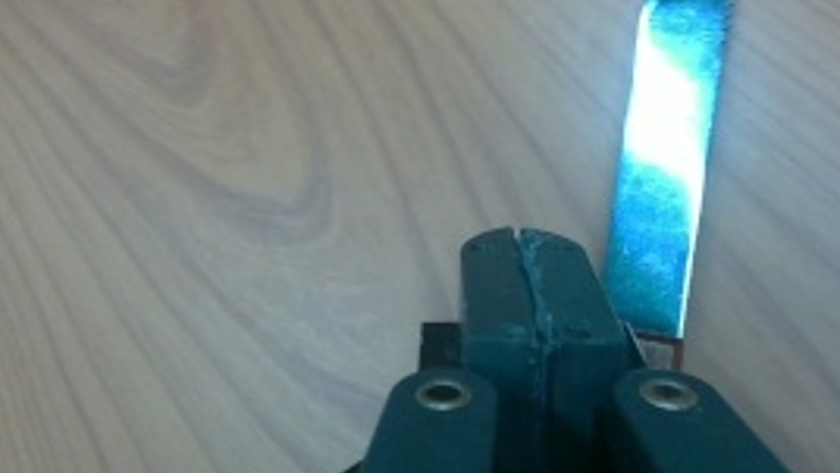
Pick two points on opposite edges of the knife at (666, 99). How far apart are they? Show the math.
Real size ≈ 1.5 cm
Edges: (630, 94), (716, 107)
Size in pixels = √((716 − 630)² + (107 − 94)²) = 87 px
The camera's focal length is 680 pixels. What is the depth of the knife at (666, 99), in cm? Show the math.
Distance = focal length × real size ÷ size in pixels = 680 × 1.5 ÷ 87 = 11.7 cm
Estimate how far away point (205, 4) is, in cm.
15.9
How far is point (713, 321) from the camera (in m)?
0.106
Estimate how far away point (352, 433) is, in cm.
11.5
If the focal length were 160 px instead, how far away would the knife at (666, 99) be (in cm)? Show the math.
Distance = focal length × real size ÷ size in pixels = 160 × 1.5 ÷ 87 = 2.8 cm
